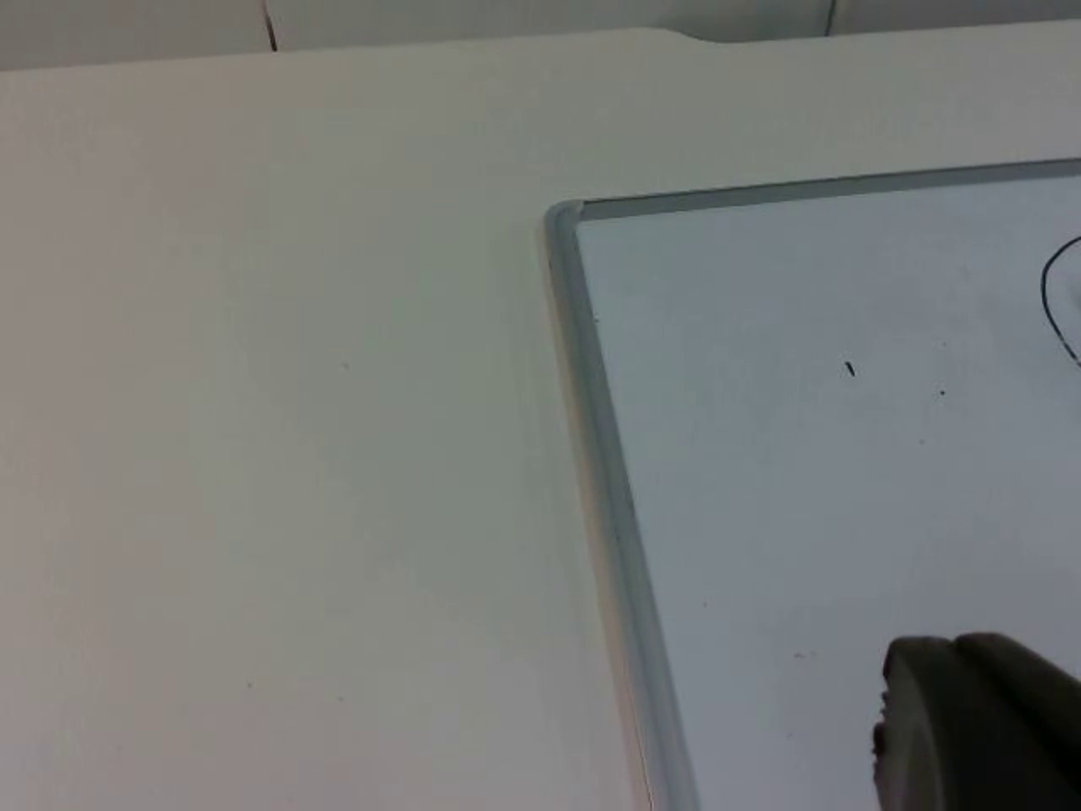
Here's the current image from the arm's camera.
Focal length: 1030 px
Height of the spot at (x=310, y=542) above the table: 0.0 centimeters
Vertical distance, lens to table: 37.8 centimeters
